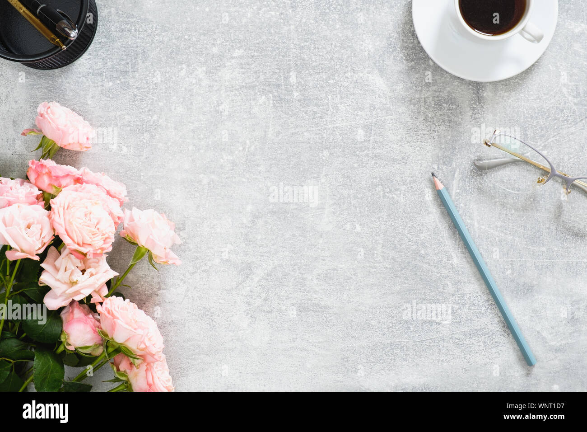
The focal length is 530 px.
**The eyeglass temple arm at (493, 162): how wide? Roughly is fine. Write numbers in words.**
Seven millimetres.

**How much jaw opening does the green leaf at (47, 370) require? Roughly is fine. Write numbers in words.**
Twenty-three millimetres.

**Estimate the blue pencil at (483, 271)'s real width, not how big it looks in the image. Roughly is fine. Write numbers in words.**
Seven millimetres.

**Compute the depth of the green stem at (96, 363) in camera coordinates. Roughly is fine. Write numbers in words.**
Four hundred fifty-nine millimetres.

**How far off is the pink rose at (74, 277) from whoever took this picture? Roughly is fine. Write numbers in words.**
Three hundred eighty-four millimetres.

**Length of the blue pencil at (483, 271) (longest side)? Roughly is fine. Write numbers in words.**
One hundred eighty-eight millimetres.

